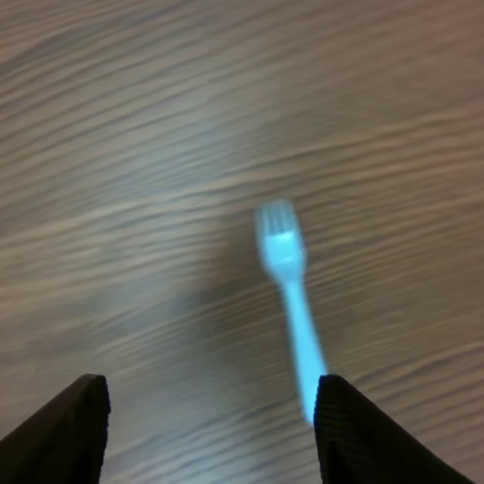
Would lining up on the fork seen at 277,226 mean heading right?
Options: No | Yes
Yes

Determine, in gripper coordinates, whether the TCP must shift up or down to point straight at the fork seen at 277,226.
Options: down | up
down

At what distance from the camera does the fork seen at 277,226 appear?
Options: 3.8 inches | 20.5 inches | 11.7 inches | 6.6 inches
11.7 inches

